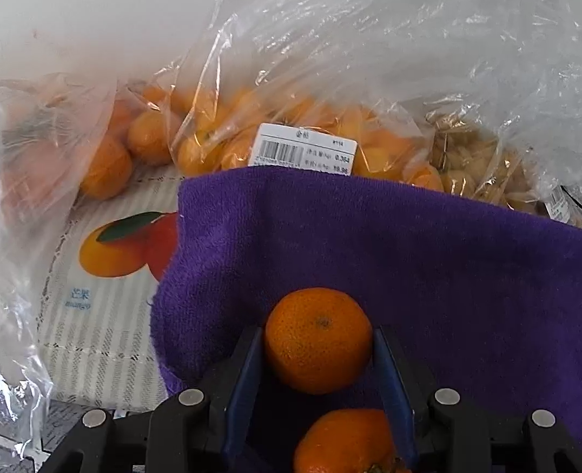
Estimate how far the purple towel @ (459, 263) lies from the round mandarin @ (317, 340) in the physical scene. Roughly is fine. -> Measured point to point, the round mandarin @ (317, 340) and the purple towel @ (459, 263) are 97 mm apart.
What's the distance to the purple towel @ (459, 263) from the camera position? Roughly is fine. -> In this image, the depth of the purple towel @ (459, 263) is roughly 156 mm.
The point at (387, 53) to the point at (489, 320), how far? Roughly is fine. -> The 3D distance between the point at (387, 53) and the point at (489, 320) comes to 170 mm.
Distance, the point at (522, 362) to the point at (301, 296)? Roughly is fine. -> The point at (522, 362) and the point at (301, 296) are 120 mm apart.
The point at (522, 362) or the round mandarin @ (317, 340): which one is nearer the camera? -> Looking at the point at (522, 362) and the round mandarin @ (317, 340), what sits nearer the lens is the round mandarin @ (317, 340).
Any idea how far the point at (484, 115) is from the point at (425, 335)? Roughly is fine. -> Between the point at (484, 115) and the point at (425, 335), the distance is 159 mm.
